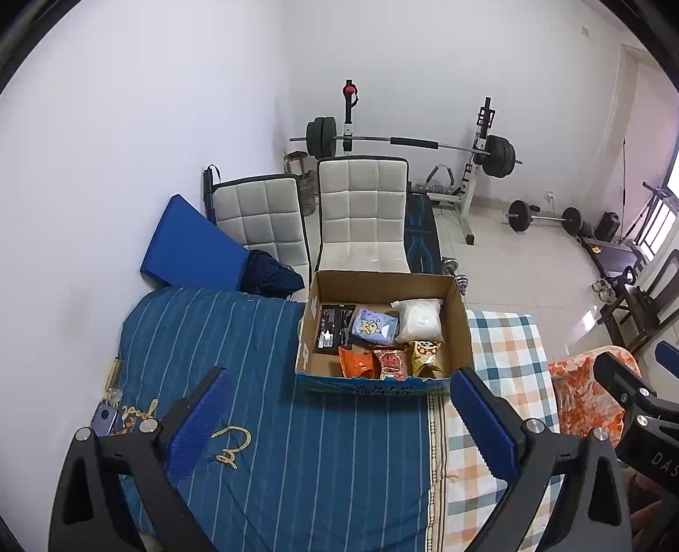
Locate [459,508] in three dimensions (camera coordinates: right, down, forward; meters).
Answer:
(0.234, 0.447, 0.340)

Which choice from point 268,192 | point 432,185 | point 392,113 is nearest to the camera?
point 268,192

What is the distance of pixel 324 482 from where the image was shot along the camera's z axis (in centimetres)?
40.5

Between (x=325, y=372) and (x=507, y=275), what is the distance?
5.588 feet

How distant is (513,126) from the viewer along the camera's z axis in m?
1.65

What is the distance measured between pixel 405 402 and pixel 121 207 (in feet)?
2.91

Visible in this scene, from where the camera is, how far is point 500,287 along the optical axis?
5.344 feet

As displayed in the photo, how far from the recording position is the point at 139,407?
46.6cm

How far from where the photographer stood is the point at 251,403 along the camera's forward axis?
0.52m

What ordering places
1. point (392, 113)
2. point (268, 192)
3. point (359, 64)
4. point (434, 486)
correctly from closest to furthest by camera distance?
1. point (434, 486)
2. point (268, 192)
3. point (359, 64)
4. point (392, 113)

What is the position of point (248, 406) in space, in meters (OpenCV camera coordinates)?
(-0.197, 0.277, 0.509)

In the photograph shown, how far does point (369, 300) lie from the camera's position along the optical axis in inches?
26.46

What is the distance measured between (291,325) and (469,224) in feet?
6.43

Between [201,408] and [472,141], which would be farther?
[472,141]

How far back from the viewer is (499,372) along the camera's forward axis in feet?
1.73

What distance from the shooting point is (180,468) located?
0.06m

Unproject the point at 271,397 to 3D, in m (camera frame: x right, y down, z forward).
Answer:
(-0.145, 0.259, 0.524)

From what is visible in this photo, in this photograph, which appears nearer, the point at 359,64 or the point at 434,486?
the point at 434,486

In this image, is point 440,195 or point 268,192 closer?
point 268,192

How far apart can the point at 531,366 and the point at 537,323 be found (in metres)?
1.21

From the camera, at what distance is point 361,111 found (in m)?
1.81

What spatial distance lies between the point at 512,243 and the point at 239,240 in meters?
2.06

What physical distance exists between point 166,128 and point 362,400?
100.1 centimetres
